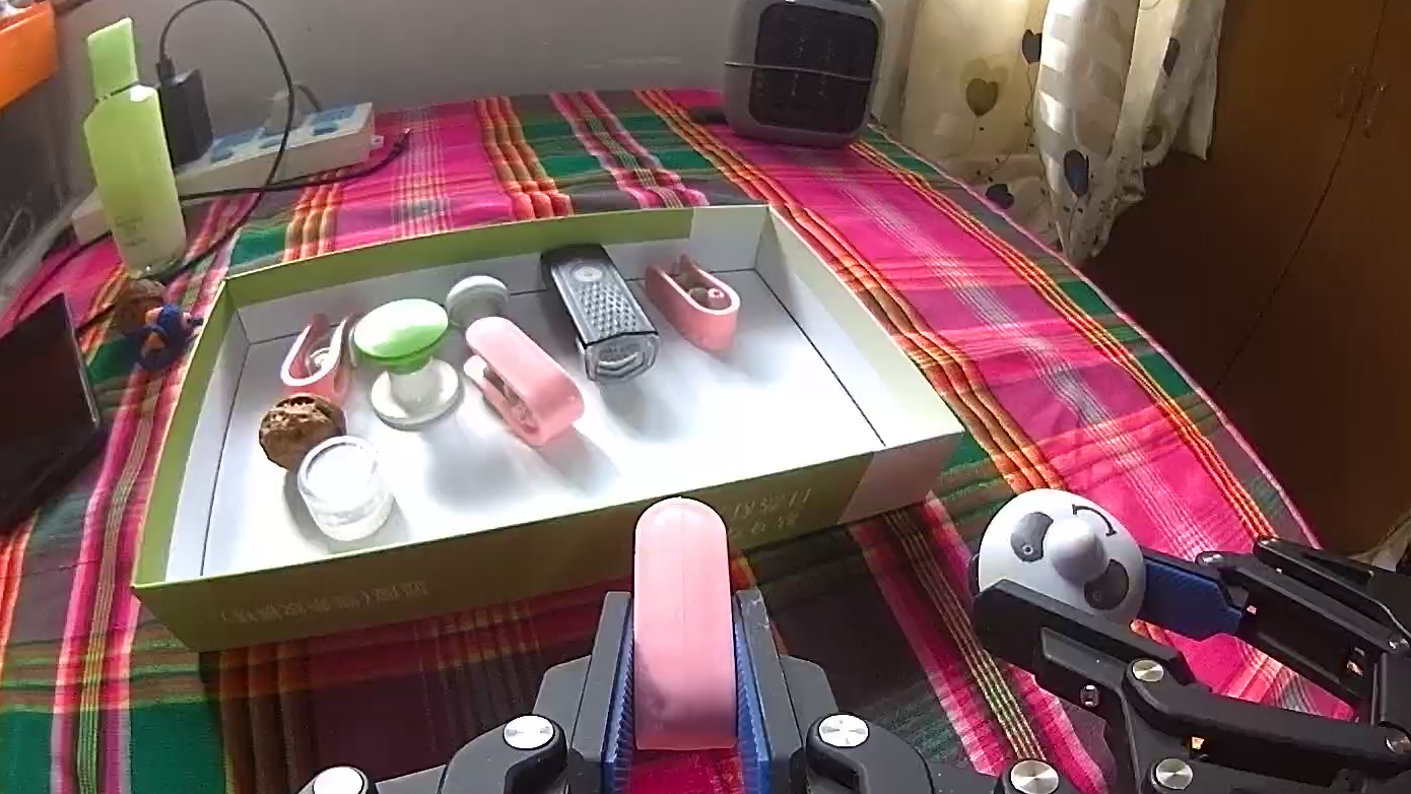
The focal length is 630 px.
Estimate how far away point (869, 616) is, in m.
0.17
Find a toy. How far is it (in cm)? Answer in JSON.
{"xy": [1050, 542], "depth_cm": 12.7}
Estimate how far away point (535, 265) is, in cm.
25.0
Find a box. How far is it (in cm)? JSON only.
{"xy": [802, 427], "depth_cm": 22.2}
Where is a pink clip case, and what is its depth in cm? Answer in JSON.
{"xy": [515, 373], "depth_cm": 19.1}
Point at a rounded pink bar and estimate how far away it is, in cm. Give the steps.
Pixel: (683, 584)
Edge pixels: (632, 625), (731, 623)
Apparent size = √((731 − 632)² + (625 − 623)²) = 99 px
Real size ≈ 1.7 cm
Distance = focal length × real size / apparent size = 630 × 1.7 / 99 = 10.8 cm
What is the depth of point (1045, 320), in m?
0.31
